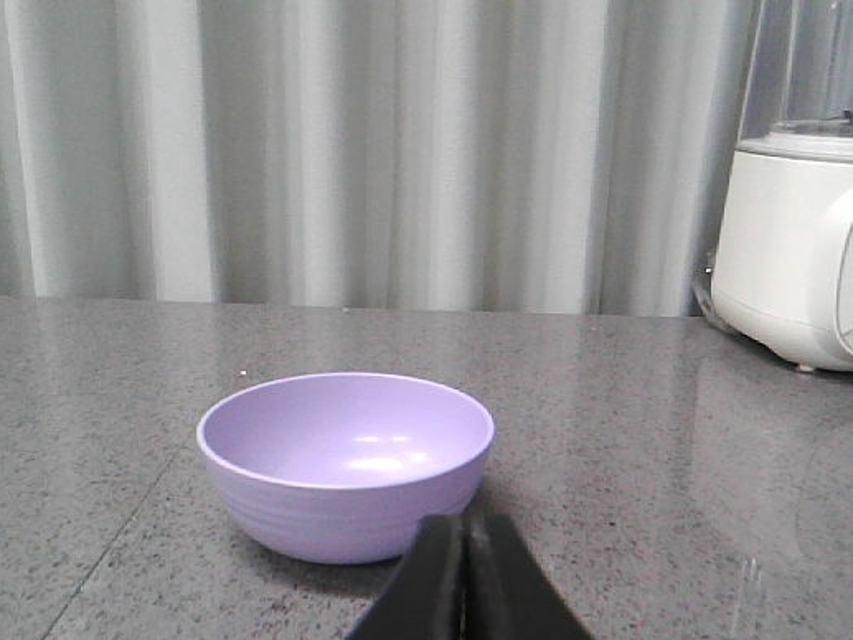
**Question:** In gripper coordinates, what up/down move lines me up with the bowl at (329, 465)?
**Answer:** Down 127 mm

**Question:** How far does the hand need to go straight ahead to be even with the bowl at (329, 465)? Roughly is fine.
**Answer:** Approx. 276 mm

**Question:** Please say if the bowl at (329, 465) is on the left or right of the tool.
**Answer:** Left

